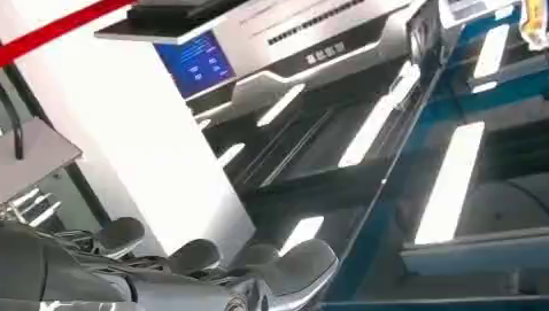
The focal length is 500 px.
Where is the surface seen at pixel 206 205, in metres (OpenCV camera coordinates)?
(-0.550, 0.397, 3.892)

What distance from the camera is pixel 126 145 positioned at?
135.14 inches

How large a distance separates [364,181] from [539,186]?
112.8 cm

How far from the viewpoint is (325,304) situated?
8.370 feet

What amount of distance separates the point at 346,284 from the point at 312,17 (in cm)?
424.0

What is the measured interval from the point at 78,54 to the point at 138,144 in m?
0.762

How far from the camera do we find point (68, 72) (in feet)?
10.440

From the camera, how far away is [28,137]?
140.9 centimetres

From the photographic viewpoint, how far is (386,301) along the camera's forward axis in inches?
98.43

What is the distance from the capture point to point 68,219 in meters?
3.996

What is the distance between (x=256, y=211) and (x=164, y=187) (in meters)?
1.016

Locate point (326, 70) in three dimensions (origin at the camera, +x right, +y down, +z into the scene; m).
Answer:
(0.609, -1.043, 6.172)

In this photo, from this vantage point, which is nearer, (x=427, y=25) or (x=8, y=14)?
(x=8, y=14)

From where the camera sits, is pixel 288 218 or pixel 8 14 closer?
pixel 8 14

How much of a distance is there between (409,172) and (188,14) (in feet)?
8.606

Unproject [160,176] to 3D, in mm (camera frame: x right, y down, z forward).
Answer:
(-855, 154, 3608)

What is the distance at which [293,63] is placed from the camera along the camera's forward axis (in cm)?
631.7

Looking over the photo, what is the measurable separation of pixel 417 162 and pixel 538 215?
893mm

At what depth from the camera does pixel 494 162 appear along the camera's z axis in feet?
10.966

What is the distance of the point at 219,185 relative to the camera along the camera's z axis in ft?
13.295
